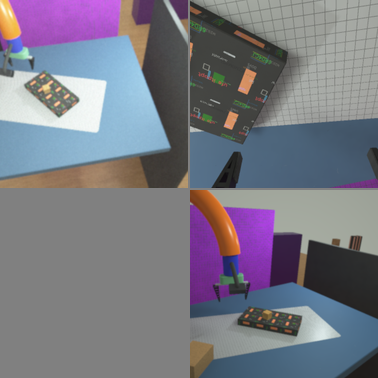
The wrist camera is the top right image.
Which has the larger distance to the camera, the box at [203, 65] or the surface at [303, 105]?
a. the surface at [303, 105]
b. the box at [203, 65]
a.
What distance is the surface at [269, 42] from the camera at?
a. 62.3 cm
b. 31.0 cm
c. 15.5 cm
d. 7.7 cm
c.
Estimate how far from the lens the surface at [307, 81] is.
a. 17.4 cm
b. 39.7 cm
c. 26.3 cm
a.
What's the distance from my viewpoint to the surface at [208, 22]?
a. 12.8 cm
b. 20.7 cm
a.
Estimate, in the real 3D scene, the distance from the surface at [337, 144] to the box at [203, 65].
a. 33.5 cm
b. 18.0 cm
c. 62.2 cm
b.
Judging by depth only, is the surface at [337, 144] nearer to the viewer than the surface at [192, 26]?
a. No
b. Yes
a.
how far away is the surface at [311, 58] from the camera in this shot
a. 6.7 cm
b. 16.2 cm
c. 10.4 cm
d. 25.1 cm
b.
